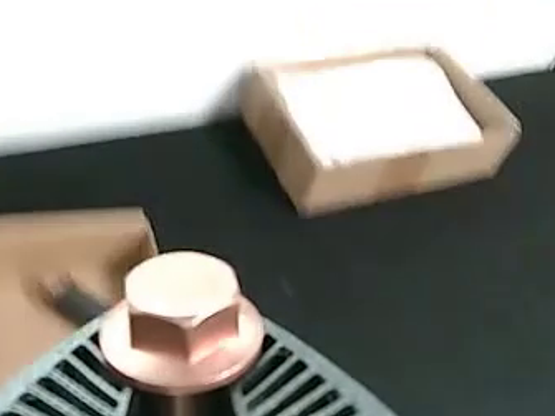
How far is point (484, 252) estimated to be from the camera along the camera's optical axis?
0.570 meters

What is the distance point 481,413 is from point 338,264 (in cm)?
13.0

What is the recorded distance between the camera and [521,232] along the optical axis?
23.48 inches

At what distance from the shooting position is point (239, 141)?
1.937ft

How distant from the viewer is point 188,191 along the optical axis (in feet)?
1.755

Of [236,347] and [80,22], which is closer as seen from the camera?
[236,347]

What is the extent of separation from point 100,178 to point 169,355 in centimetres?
43.6

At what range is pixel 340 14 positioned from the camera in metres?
0.597

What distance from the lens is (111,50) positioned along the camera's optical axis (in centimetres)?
52.6

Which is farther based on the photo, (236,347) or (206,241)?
(206,241)

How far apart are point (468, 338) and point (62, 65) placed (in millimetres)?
333

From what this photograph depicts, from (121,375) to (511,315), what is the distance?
470 mm

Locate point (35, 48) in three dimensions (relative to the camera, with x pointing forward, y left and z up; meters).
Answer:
(0.500, 0.163, 0.107)

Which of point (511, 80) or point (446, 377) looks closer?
point (446, 377)

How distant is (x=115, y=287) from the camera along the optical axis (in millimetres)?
463

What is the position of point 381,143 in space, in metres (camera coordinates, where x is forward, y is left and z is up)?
(0.573, -0.079, 0.049)

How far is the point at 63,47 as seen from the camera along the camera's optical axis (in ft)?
1.668

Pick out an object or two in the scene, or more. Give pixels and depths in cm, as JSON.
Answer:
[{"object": "copper-coloured bolt", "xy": [184, 322], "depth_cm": 10.0}]
